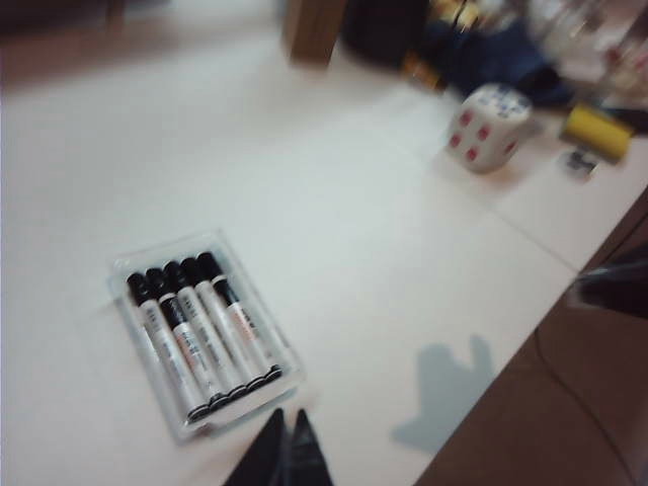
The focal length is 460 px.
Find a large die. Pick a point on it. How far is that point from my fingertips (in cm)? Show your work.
Where the fingertips would meet: pixel (287, 428), depth ≈ 9.5 cm
Large die: pixel (489, 127), depth ≈ 61.4 cm
Forward = object depth − fingertip depth = 61.4 − 9.5 = 51.9 cm
Right of the fingertips ≈ 21.8 cm
Down from the fingertips ≈ -19.4 cm
Distance = √(forward² + right² + down²) = √(51.9² + 21.8² + (-19.4)²) = 59.5 cm
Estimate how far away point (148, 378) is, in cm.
36.3
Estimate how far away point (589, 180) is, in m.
0.703
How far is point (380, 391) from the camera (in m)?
0.400
